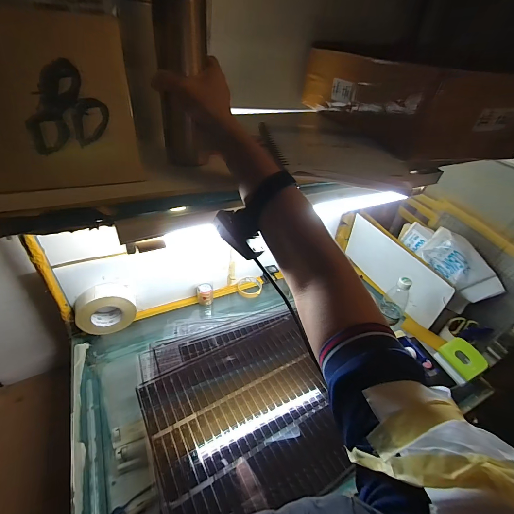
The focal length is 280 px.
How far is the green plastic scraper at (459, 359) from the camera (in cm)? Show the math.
Endpoints: (447, 341), (479, 375)
Physical size ≈ 12.8 cm
Size in pixels = √((479 - 447)² + (375 - 341)²) = 47 px
Distance from the camera = focal length × physical size / size in pixels = 280 × 12.8 / 47 = 76.3 cm
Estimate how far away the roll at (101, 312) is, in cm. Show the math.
Endpoints: (73, 309), (136, 309)
Physical size ≈ 17.6 cm
Size in pixels = 136 - 73 = 63 px
Distance from the camera = focal length × physical size / size in pixels = 280 × 17.6 / 63 = 78.2 cm
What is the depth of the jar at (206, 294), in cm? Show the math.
Endpoints: (204, 283), (204, 306)
Physical size ≈ 7.4 cm
Size in pixels = 306 - 283 = 23 px
Distance from the camera = focal length × physical size / size in pixels = 280 × 7.4 / 23 = 90.1 cm
